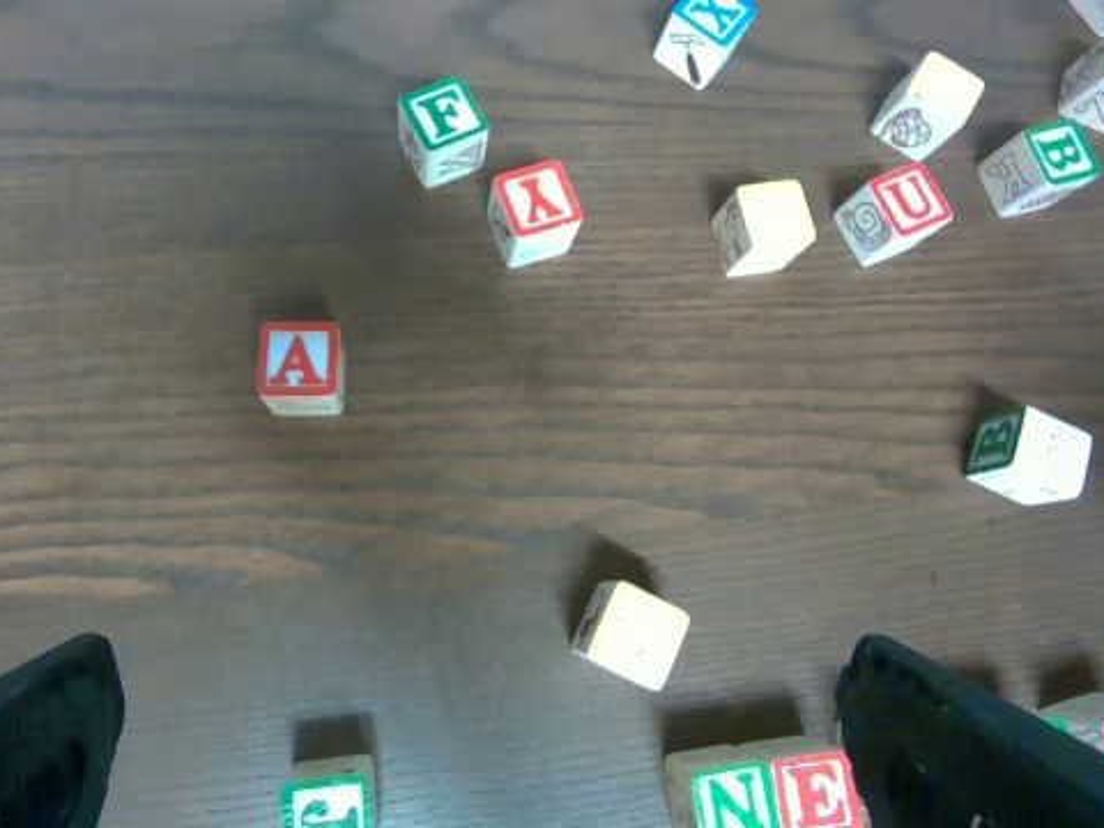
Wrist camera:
Turning the image 90 degrees counterclockwise, in which half would the green-lettered cube near (1029,451) land, top or bottom?
Top.
If x were measured leftward from the right edge, which of the block near (932,102) and the image centre would have the higher x, the centre or the object?
The centre.
Which half, bottom or top, does the green-lettered cube near (1029,451) occupy after the frame is given a three-quarter turn anticlockwise?
Bottom.
